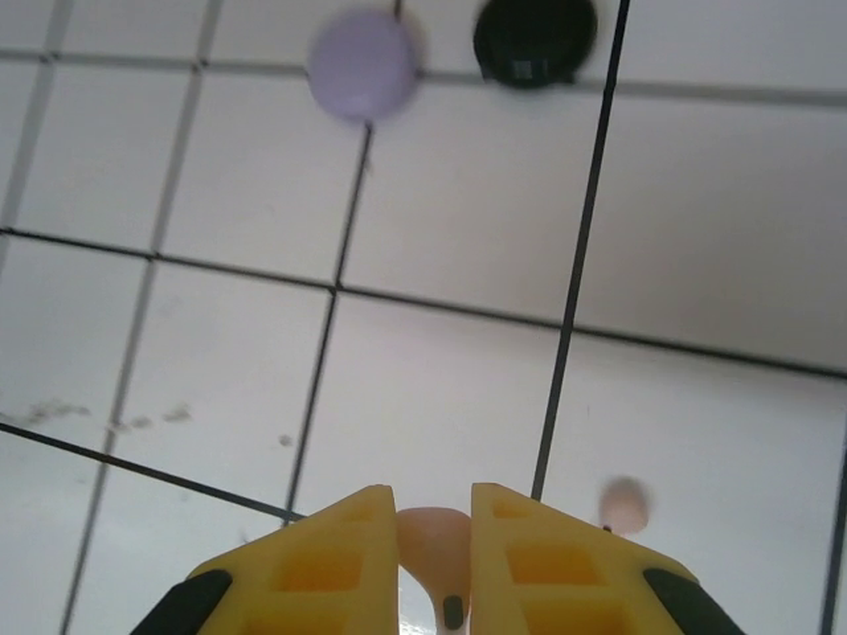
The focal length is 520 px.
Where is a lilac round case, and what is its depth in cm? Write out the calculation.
Position in the image: (360, 66)
Edge pixels: (307, 64), (416, 64)
Size in the image = 416 − 307 = 109 px
True size ≈ 4.8 cm
Depth = focal length × true size / size in the image = 520 × 4.8 / 109 = 22.9 cm
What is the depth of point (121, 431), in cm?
24.9
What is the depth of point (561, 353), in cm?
20.4
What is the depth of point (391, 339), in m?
0.222
